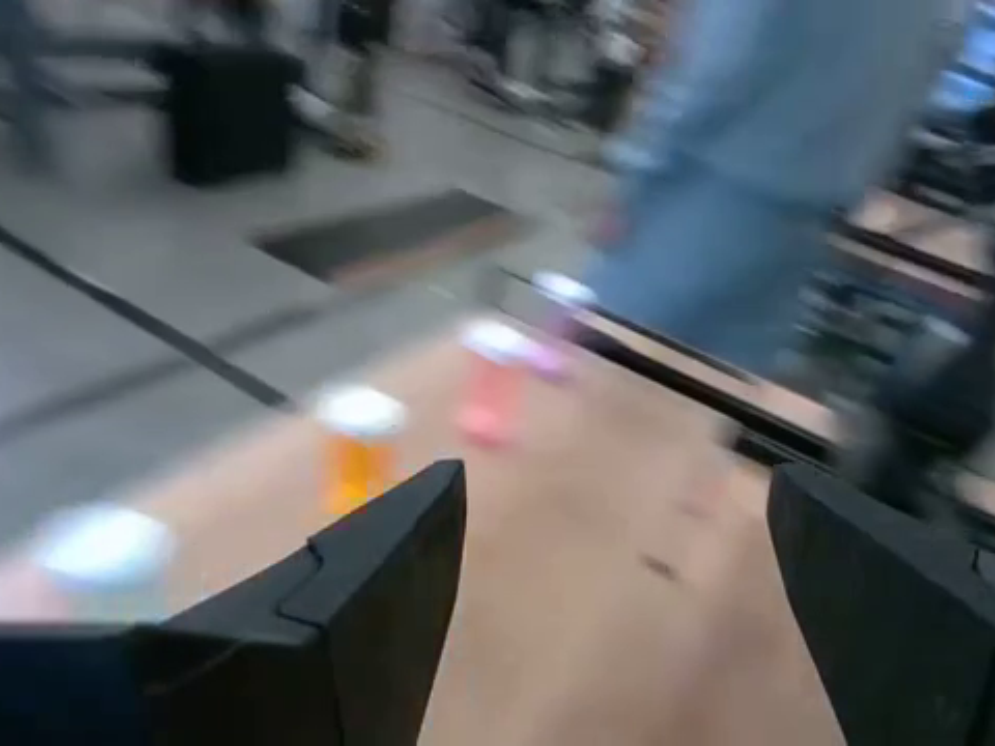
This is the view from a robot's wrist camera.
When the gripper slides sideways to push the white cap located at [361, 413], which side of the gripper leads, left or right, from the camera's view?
left
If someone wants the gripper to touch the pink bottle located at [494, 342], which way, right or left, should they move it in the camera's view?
left
